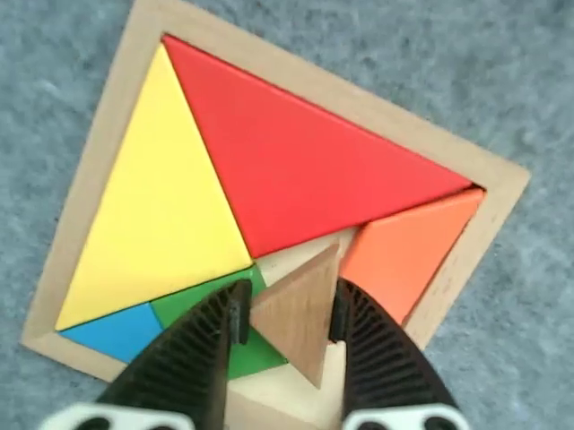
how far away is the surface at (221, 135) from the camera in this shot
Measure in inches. 4.6 in
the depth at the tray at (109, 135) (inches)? 4.7 in
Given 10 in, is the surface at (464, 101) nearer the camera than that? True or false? true
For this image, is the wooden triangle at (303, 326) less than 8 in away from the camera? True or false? true
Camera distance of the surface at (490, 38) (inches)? 4.7 in
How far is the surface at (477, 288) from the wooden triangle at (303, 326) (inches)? 2.5 in
